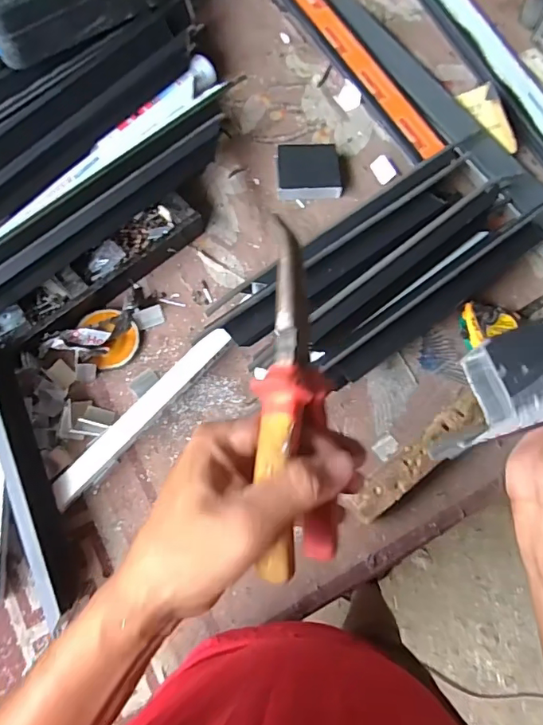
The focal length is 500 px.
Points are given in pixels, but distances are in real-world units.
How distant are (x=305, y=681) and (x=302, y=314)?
246mm

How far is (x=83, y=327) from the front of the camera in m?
0.623

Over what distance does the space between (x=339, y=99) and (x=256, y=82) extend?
131 millimetres

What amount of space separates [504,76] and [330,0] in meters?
0.293

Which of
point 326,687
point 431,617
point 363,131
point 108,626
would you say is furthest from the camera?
point 431,617

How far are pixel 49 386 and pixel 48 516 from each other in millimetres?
168

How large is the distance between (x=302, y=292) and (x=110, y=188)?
0.481m

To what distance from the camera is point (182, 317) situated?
2.188 feet

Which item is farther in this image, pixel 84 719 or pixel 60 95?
pixel 60 95

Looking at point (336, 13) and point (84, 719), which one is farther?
point (336, 13)

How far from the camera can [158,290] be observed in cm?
67.6

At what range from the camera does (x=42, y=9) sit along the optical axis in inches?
25.64

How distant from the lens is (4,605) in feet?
1.796

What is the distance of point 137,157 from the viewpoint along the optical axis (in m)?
0.677

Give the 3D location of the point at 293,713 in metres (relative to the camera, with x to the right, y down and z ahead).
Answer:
(0.013, 0.205, 0.294)

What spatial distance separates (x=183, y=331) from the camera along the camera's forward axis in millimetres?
662

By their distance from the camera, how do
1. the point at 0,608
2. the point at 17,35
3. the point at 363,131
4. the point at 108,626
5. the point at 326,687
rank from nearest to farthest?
the point at 108,626 < the point at 326,687 < the point at 0,608 < the point at 17,35 < the point at 363,131

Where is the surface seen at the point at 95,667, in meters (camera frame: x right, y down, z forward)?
(-0.085, 0.147, 0.243)

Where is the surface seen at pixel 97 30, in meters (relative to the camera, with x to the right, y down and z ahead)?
(-0.244, -0.464, 0.705)

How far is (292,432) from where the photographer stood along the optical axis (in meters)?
0.268

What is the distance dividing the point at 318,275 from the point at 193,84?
342 millimetres

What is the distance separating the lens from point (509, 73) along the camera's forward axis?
75.9 cm
